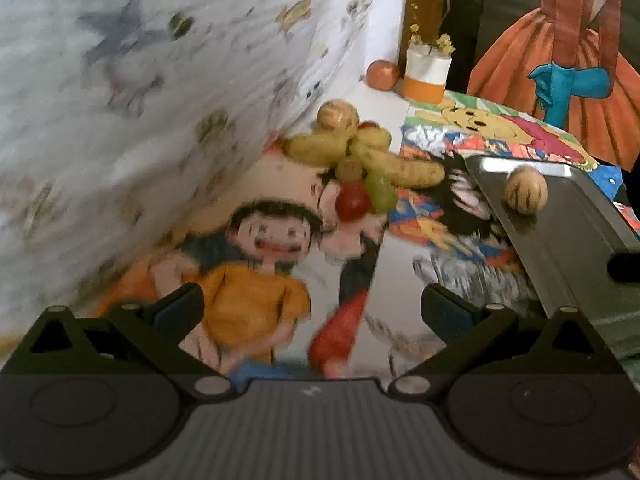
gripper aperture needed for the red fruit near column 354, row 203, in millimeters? Probably around 30 mm.
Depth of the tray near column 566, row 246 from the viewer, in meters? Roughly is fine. Roughly 0.27 m from the viewpoint.
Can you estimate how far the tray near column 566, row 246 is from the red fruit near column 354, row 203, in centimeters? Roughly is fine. Looks like 22 cm.
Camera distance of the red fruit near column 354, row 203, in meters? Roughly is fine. Approximately 0.28 m.
